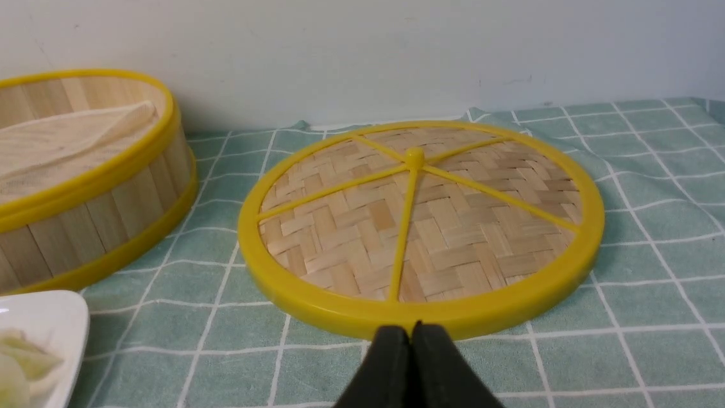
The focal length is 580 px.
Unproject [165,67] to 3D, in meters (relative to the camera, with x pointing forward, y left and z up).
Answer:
(0.544, 0.179, 0.124)

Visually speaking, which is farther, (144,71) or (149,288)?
(144,71)

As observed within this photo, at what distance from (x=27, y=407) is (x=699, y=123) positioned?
0.507 m

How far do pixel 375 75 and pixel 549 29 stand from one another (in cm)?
15.7

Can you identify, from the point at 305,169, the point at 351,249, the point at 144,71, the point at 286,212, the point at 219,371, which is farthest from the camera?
the point at 144,71

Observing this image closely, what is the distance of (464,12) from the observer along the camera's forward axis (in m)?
0.498

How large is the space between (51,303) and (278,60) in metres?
0.288

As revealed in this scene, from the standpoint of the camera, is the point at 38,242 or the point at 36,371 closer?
the point at 36,371

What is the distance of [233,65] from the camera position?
539 mm

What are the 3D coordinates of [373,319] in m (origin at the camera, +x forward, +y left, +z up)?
(0.291, -0.005, -0.058)

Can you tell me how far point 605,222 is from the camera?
0.361m

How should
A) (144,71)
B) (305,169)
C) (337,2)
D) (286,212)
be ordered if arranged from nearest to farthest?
(286,212) < (305,169) < (337,2) < (144,71)

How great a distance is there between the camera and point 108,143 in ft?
1.589

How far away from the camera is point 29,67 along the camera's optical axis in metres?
0.552

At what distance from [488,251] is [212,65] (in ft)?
1.098

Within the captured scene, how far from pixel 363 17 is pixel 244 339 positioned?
12.13 inches

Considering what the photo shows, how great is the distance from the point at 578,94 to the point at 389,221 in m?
0.277

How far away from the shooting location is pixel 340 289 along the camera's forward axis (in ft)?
1.031

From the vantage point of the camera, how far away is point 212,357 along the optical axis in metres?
0.308

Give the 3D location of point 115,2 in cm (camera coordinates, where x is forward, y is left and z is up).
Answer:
(51.1, 20.9, 17.1)

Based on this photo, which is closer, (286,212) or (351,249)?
(351,249)

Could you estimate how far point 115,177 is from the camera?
0.377m

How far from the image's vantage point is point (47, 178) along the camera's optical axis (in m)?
0.446
